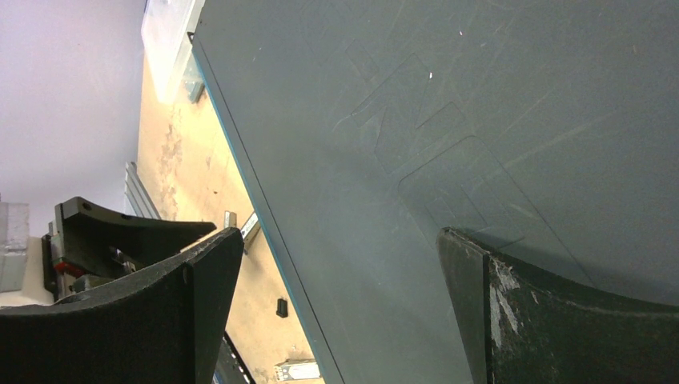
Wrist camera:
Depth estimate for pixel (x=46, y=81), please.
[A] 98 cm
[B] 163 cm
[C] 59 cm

C

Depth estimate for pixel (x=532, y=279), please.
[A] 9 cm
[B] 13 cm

A

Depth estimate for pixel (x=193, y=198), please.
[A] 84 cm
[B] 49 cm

B

